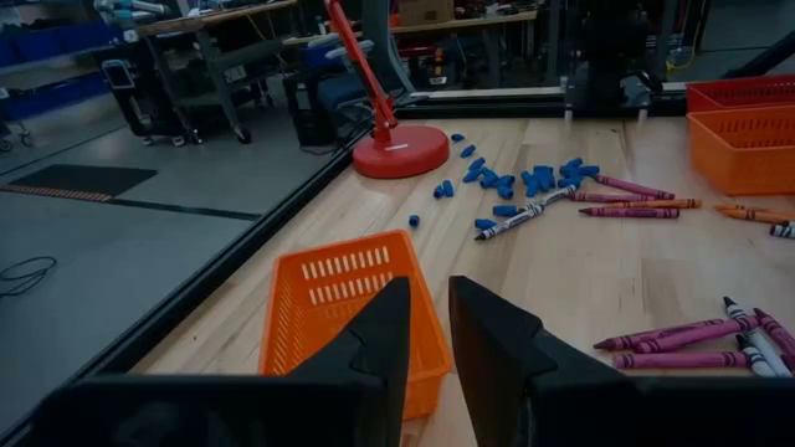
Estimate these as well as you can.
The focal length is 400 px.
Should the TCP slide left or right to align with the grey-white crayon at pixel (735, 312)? right
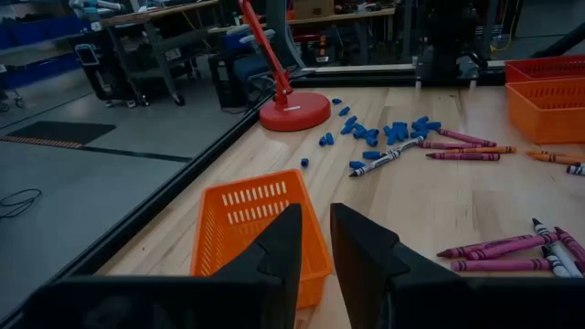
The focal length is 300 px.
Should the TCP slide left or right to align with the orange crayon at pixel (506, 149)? right
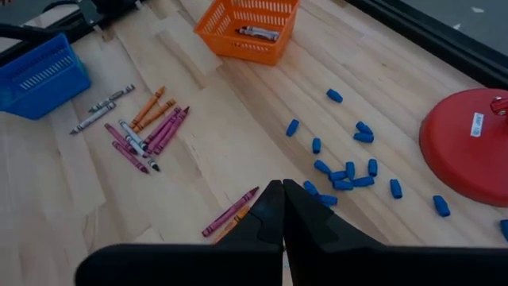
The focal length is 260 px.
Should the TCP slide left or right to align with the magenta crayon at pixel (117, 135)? left
